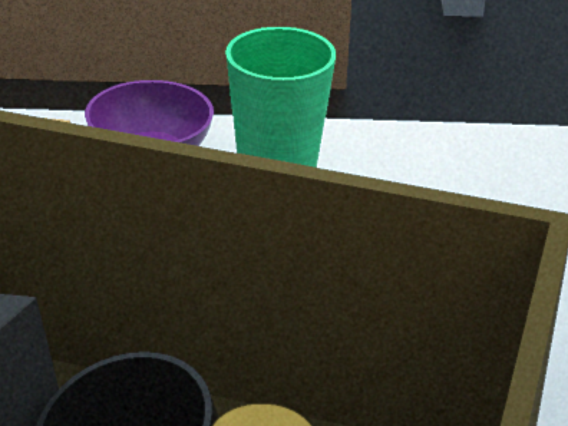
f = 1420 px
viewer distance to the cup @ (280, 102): 950 millimeters
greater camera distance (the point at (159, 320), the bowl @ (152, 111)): the bowl @ (152, 111)
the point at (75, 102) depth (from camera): 2797 millimeters
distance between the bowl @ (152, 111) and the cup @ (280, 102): 170 millimeters
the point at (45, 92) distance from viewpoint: 2825 millimeters
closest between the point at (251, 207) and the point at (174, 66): the point at (251, 207)
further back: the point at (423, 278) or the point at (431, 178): the point at (431, 178)
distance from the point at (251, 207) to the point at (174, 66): 2109 millimeters
